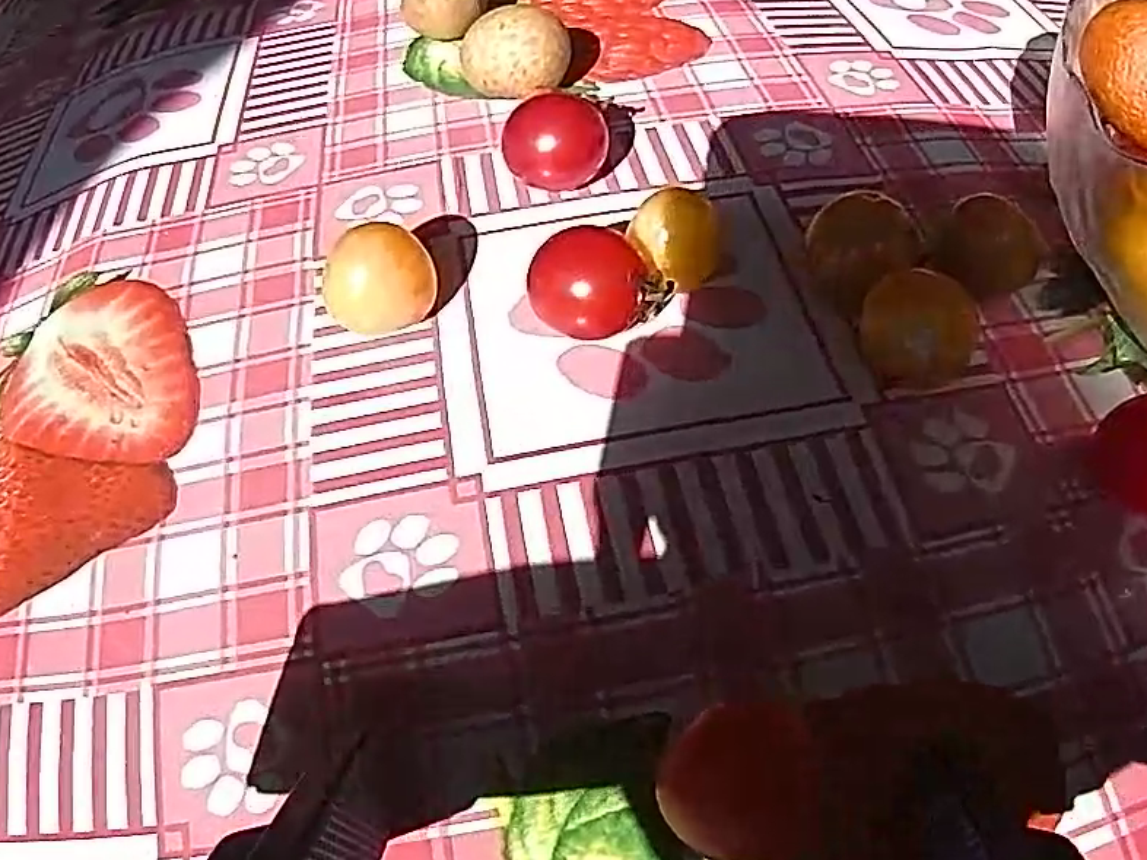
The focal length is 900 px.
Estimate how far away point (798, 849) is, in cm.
10.7
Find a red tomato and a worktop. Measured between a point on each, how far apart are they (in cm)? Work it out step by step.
Red tomato: at (731, 783), depth ≈ 10.6 cm
Worktop: at (403, 418), depth ≈ 15.9 cm
Difference in the image plane ≈ 7.4 cm
Depth difference = 15.9 - 10.6 = 5.3 cm
Total distance = √(difference in the image plane² + depth difference²) = √(7.4² + 5.3²) = 9.1 cm
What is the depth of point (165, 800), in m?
0.120
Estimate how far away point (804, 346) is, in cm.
16.8
